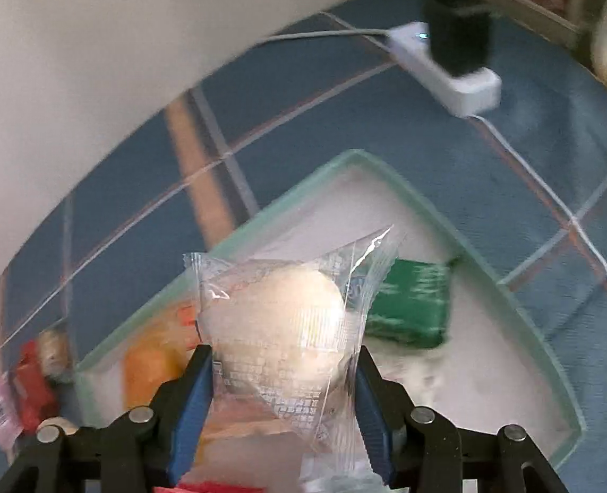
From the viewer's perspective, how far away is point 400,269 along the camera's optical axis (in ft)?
0.566

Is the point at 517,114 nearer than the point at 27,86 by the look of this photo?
Yes

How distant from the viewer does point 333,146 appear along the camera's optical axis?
10.13 inches

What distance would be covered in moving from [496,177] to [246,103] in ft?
0.821

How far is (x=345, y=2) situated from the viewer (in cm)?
35.5

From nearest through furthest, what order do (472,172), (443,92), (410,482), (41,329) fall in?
(410,482), (472,172), (443,92), (41,329)

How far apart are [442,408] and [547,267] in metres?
0.113

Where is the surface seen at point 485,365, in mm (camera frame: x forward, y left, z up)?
(159, -107, -67)

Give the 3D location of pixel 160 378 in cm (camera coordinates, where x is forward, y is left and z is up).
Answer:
(18.1, 9.0, -8.4)

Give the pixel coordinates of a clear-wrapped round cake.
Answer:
(288,344)

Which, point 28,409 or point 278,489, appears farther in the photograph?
point 28,409

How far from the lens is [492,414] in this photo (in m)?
0.145

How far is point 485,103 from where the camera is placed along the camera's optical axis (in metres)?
0.220

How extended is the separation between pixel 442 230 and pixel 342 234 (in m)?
0.071

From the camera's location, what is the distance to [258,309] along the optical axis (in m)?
0.104

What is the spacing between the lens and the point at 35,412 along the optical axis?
0.747ft

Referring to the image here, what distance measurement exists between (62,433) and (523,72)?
1.281 ft

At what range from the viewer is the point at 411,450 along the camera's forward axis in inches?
2.55
